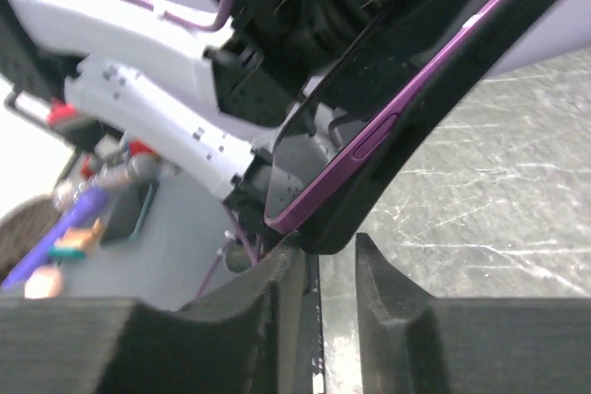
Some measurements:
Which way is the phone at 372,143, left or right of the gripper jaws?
Right.

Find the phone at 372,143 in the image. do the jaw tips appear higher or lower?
Lower.

